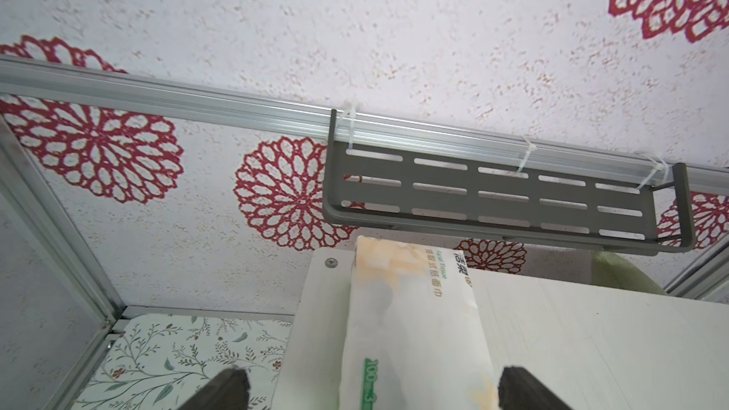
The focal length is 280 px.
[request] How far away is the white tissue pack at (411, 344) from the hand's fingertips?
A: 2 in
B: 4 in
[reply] A
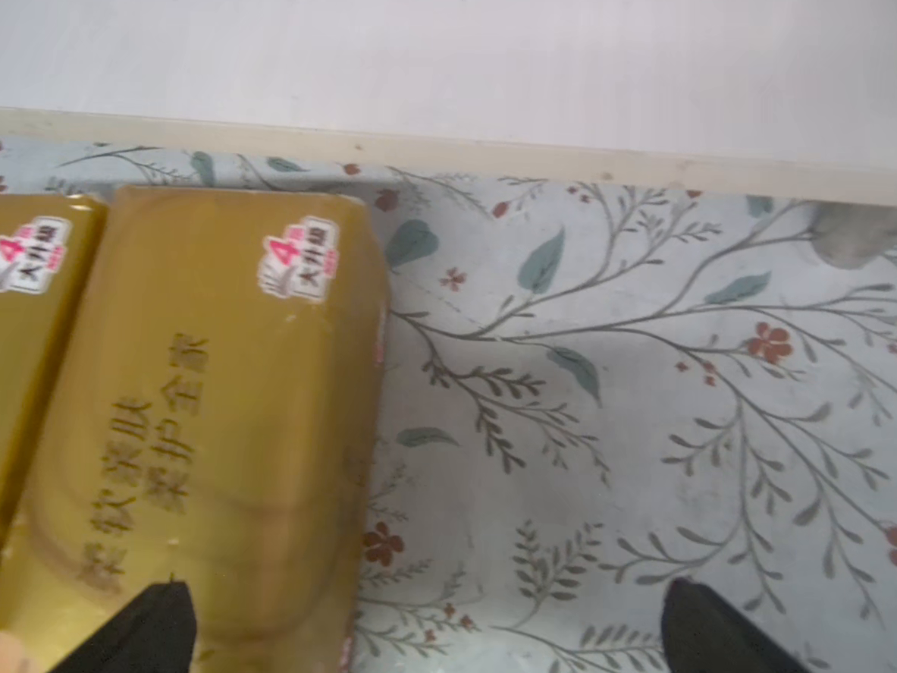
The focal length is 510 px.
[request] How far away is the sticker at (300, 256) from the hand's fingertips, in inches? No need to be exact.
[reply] 4 in
